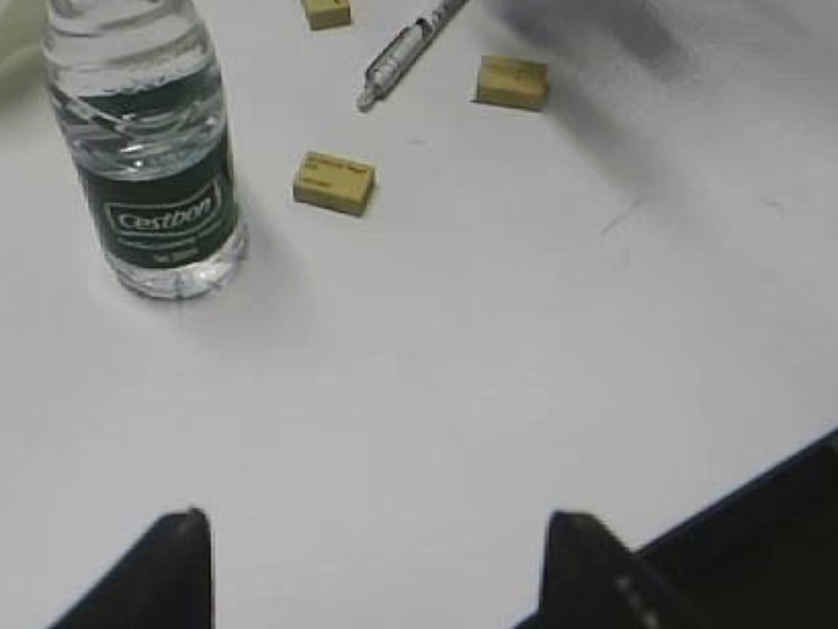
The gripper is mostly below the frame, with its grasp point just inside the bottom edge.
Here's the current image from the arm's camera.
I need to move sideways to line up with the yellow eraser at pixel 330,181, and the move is 14 millimetres to the left.
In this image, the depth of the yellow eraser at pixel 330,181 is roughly 436 millimetres.
